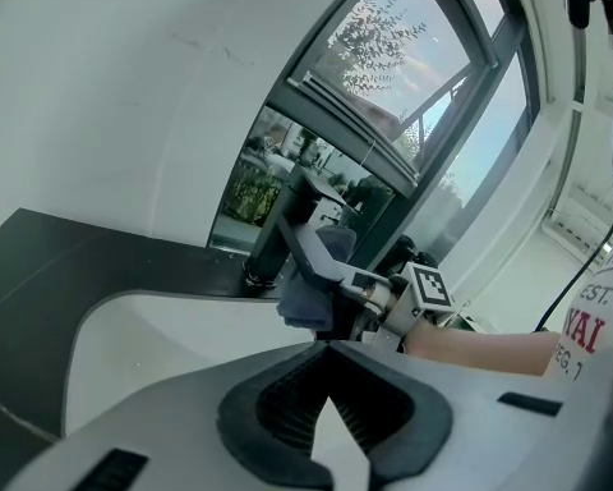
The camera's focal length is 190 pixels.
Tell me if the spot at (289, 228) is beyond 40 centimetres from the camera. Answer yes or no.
no
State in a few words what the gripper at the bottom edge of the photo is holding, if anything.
Nothing, it's empty
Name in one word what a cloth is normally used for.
Cleaning
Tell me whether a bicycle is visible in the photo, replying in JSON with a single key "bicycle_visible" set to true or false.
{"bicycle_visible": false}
